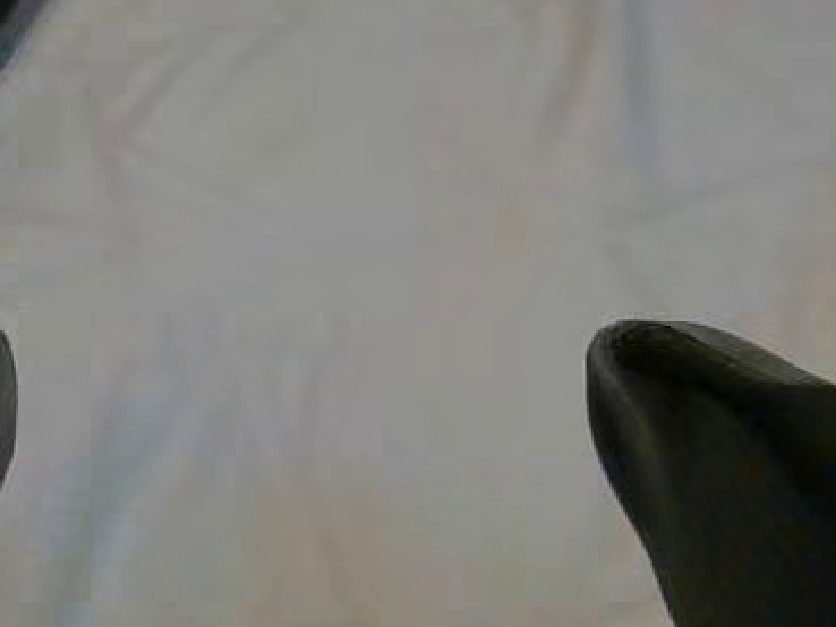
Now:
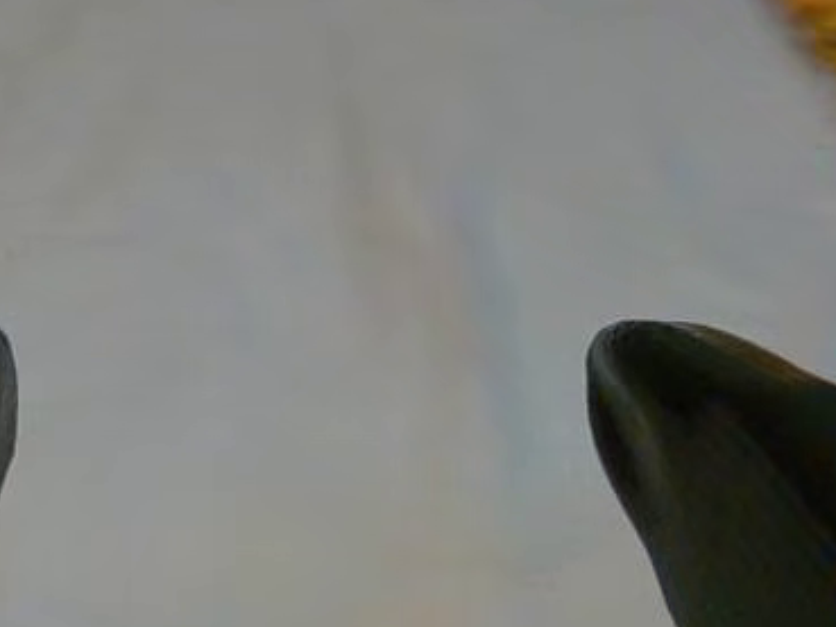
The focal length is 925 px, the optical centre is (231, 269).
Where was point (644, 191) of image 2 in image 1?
out of view
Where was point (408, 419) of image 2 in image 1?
[564, 88]
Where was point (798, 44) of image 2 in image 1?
out of view
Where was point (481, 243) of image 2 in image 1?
out of view
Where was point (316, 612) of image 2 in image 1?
[453, 221]
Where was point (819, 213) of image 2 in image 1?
out of view
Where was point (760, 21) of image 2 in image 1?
out of view
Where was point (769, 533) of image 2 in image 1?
on the gripper
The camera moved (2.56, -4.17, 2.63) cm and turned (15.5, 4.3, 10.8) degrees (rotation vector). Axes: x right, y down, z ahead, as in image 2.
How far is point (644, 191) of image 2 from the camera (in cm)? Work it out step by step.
Match in image 1: out of view, so can't triangulate
Estimated depth ≈ 41.1 cm
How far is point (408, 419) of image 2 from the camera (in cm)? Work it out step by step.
Match in image 1: (564, 88)
Lens distortion: small
With the camera's turn undone = (564, 88) rotated by (-15.5, -4.3, -10.8) degrees = (466, 290)
Disparity in y = 290 - 419 = -129 px
Pixels from centre = 290 - 269 = 21 px
Depth = (focal length * move down - pixels from centre * move ahead) / disparity = (925 * (-4.17) - 21 * 2.63) / (-129) = (-3857.25 - 55.23) / (-129) = -3912.48 / (-129) = 30.3 cm
